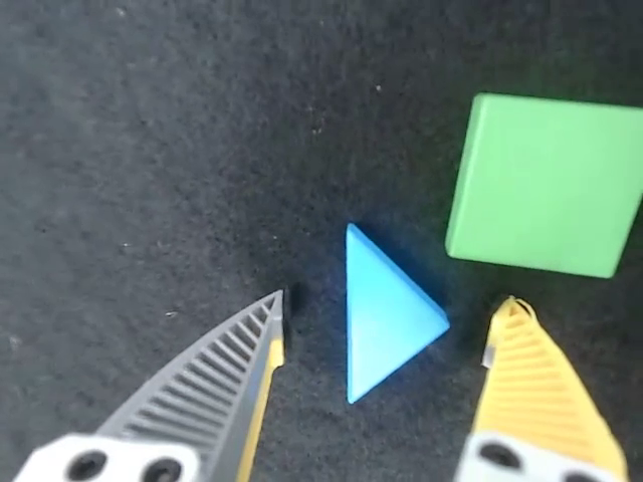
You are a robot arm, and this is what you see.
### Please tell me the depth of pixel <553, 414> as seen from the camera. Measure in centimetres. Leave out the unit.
8.4

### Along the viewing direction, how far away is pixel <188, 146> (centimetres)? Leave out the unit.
10.4

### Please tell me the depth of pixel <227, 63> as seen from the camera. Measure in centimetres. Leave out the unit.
9.7

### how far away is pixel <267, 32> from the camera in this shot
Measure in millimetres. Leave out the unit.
94

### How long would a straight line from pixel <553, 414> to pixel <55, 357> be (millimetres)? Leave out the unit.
125

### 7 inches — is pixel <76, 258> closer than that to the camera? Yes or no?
yes

